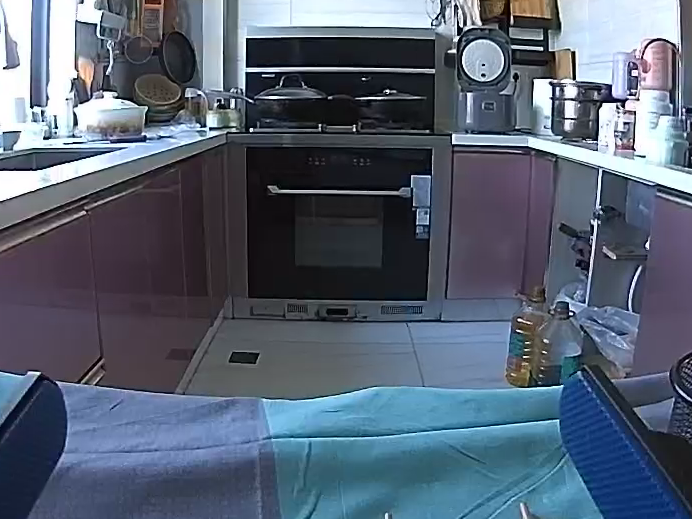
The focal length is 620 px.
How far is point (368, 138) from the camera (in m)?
2.381
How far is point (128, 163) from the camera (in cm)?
127.9
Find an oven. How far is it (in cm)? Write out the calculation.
Location: (346, 220)
Edges: (243, 226), (446, 226)
Size in pixels = 446 - 243 = 203 px
Real size ≈ 81.3 cm
Depth = focal length · real size / size in pixels = 620 · 81.3 / 203 = 248.3 cm
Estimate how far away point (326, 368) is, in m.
2.074
